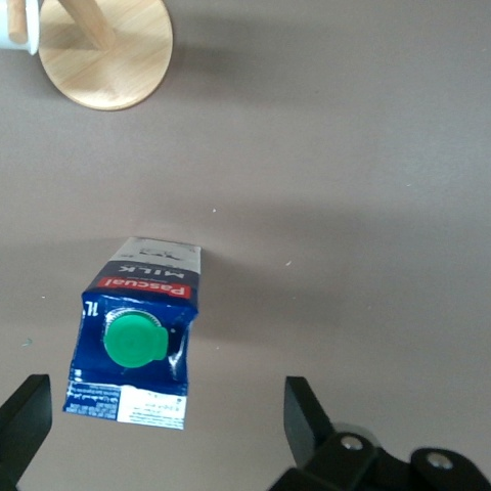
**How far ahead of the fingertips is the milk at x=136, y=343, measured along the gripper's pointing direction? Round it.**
6 centimeters

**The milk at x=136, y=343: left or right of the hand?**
left

